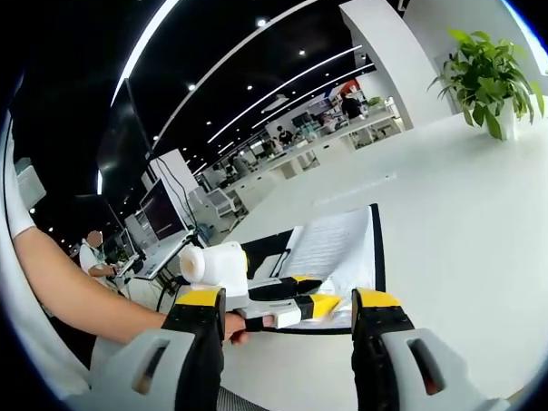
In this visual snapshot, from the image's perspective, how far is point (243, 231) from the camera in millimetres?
799

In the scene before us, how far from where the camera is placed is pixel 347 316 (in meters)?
0.196

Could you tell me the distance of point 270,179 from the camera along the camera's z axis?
291.1cm

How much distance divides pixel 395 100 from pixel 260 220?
2860 millimetres

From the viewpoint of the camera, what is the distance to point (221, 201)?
349.1 cm

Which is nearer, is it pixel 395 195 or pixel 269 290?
pixel 269 290

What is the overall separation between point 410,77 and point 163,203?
299.1 centimetres

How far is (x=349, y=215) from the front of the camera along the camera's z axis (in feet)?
1.409

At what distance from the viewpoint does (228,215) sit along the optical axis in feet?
11.851

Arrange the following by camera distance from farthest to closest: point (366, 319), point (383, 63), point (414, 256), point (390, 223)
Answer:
point (383, 63)
point (390, 223)
point (414, 256)
point (366, 319)

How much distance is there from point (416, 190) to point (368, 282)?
0.899 ft

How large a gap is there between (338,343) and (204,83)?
3909 millimetres

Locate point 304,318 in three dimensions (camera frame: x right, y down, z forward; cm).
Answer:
(3.5, 13.6, 20.0)

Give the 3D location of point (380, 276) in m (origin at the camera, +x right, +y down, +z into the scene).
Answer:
(0.153, 0.103, 0.234)

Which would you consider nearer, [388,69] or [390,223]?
[390,223]

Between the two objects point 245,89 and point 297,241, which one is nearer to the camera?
point 297,241

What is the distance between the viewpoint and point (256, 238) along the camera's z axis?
659 mm

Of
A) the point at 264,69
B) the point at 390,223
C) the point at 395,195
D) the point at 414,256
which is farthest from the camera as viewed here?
the point at 264,69

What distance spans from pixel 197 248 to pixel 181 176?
193.23 inches

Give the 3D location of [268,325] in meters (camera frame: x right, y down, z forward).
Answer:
(-0.009, 0.137, 0.189)

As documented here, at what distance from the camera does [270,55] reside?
10.007 feet

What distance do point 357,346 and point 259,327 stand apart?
0.157m

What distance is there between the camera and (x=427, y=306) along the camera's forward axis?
0.144 metres
